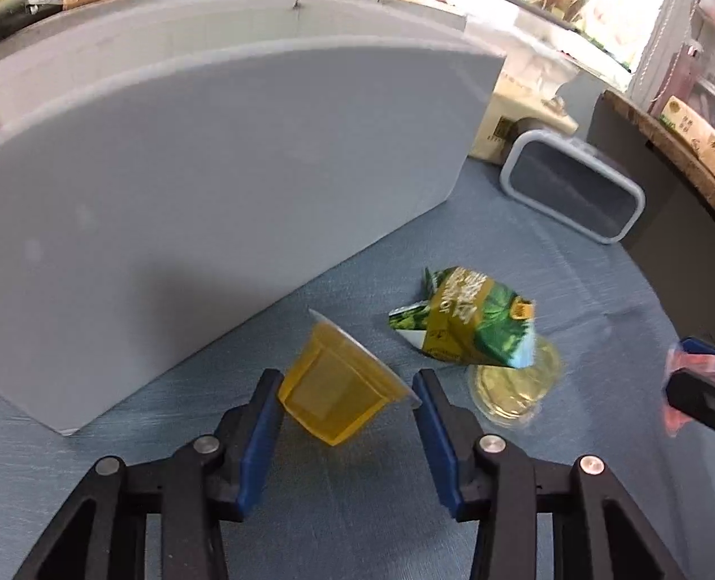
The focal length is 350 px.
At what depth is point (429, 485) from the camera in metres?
0.13

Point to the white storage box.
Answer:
(186, 180)

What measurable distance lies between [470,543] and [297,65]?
18.5cm

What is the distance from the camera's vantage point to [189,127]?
0.07 m

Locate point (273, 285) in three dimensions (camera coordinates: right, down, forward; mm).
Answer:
(-38, -2, 157)

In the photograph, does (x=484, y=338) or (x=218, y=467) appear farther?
(x=484, y=338)

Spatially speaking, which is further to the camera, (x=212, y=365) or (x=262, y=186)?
(x=212, y=365)

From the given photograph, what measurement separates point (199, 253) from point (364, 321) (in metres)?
0.09

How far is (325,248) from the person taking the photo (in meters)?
0.17

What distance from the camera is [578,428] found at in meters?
0.15

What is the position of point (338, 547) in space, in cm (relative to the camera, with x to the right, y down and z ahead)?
(-0.7, 9.9, 10.6)

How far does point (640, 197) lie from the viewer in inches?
8.73

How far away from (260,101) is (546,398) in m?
0.19

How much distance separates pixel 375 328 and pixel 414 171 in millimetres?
88

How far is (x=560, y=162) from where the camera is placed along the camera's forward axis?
0.24 m

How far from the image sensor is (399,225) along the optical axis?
0.22 metres

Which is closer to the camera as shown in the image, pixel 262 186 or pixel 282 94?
pixel 282 94

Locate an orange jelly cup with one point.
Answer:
[339,395]

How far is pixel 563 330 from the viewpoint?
19.5 cm

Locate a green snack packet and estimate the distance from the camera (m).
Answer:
(469, 321), 0.141 m

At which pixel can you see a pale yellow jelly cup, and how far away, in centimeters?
(511, 389), 14.8 centimeters
